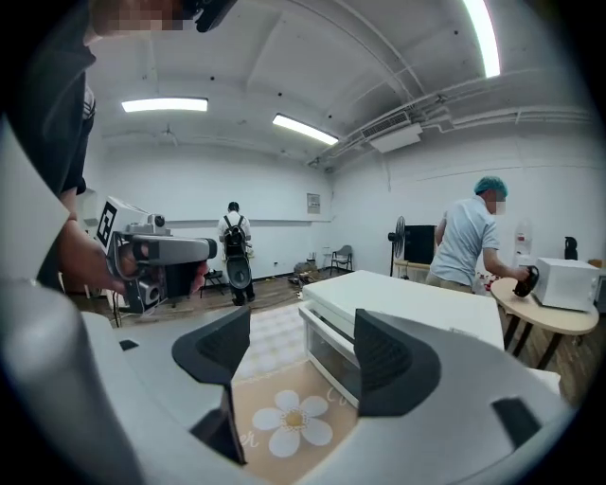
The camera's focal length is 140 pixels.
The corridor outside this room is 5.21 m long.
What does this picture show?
A wide-angle view from a gripper shows a white-walled room where several people are working around a white drawer unit, a round table and handheld gripper equipment.
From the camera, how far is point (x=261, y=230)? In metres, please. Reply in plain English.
From the viewpoint of this photo, point (x=261, y=230) is 3.16 meters away.
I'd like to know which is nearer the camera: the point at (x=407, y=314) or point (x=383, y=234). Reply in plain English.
In the depth comparison of the point at (x=407, y=314) and point (x=383, y=234), the closer one is the point at (x=407, y=314).
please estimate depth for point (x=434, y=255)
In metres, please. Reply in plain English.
The depth of point (x=434, y=255) is 1.38 meters.
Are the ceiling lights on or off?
The ceiling lights are on.
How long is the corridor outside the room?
5.21 m
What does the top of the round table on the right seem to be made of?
It seems to be made of wood or a wood-look material.
